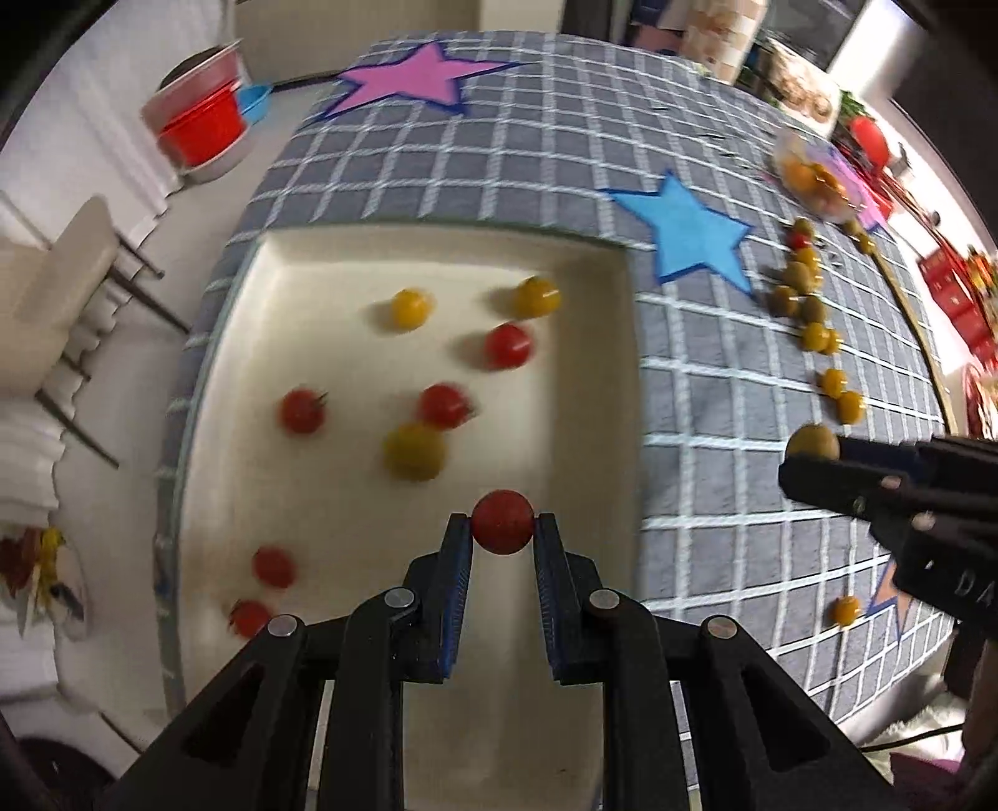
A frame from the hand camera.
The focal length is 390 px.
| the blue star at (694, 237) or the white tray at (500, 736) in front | The white tray. |
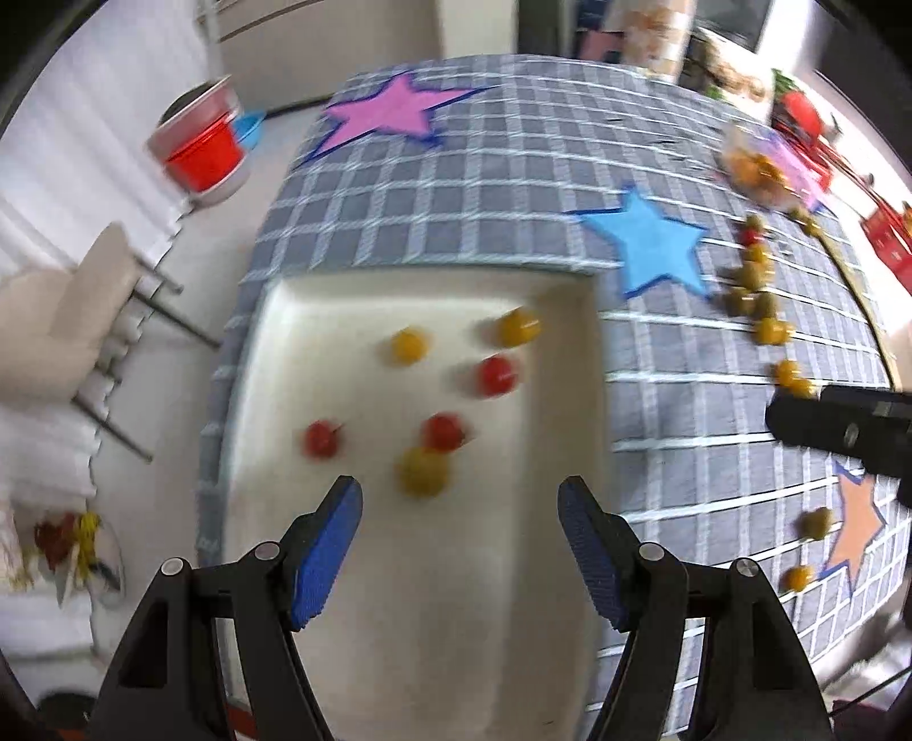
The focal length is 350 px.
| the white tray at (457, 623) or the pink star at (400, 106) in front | The white tray. |
